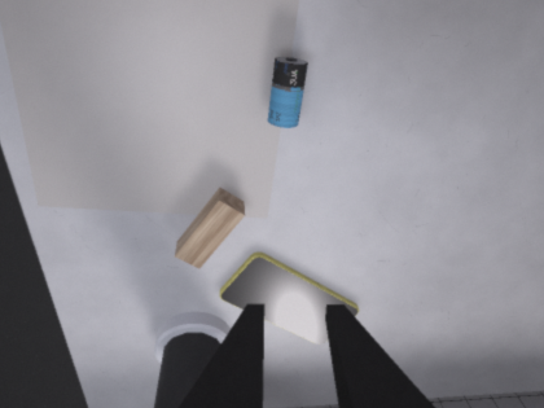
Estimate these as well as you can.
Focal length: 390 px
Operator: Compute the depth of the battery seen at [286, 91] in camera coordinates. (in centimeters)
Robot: ~29.8 centimeters
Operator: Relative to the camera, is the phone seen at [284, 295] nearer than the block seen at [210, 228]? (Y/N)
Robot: N
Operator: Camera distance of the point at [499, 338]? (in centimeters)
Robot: ~53.0 centimeters
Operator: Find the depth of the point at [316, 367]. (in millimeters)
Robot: ~524 millimeters
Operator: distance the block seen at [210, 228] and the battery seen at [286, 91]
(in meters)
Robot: ~0.142 meters
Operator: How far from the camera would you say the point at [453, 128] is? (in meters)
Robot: ~0.358 meters
